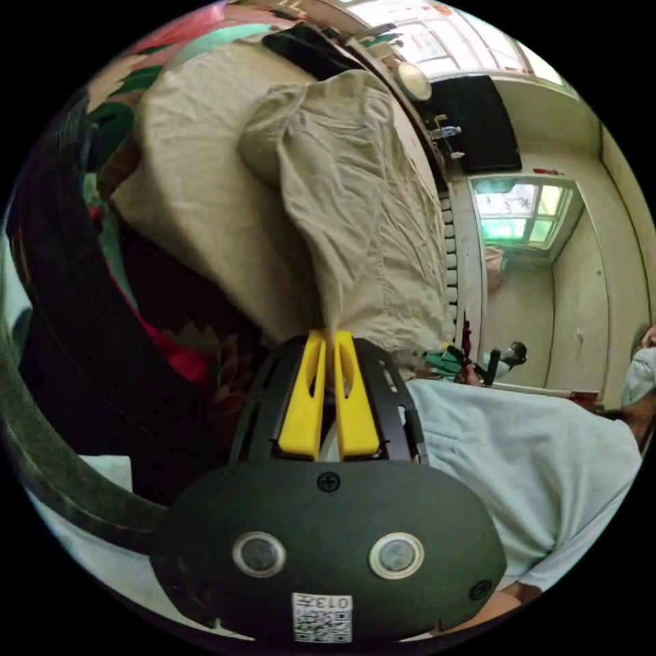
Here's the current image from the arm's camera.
[request] How far do you reckon pixel (464, 205) is from pixel (470, 188)? I need it in cm. Leave out the unit.
[reply] 22
[request] Distance of pixel (464, 205) from the lens? I need it in cm. Leave out the unit.
[reply] 128
[request] Need depth of pixel (470, 188) from the camera. I need it in cm. Leave out the unit.
[reply] 122
[request] I'd like the distance from the camera to pixel (480, 307). I need it in cm. Leave out the unit.
[reply] 129
